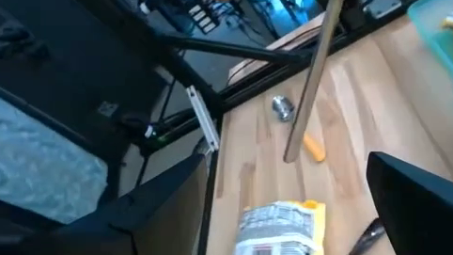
gripper tip distance to the bag at <275, 242>: 30.1 cm
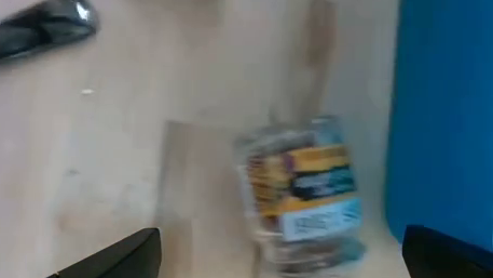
gripper tip distance to the yellow-and-blue label at <303, 210>: 1.2 cm
